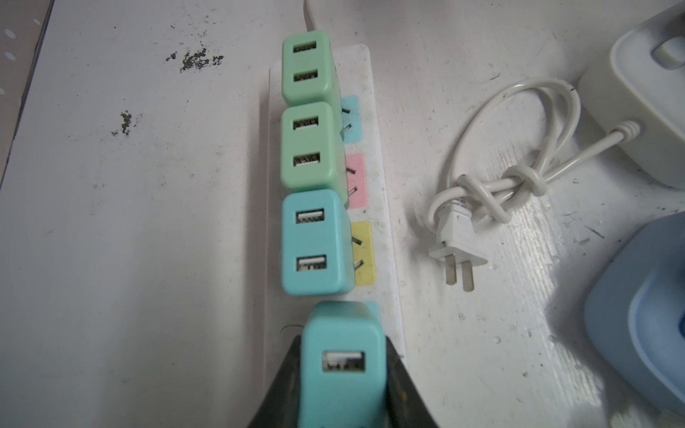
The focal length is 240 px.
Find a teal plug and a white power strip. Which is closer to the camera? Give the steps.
Teal plug: at (343, 367), depth ≈ 7.1 cm
White power strip: at (286, 309), depth ≈ 13.7 cm
Depths: 7.1 < 13.7
Closer to the camera: teal plug
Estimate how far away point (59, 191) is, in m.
0.23
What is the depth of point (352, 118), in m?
0.16
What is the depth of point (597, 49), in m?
0.18
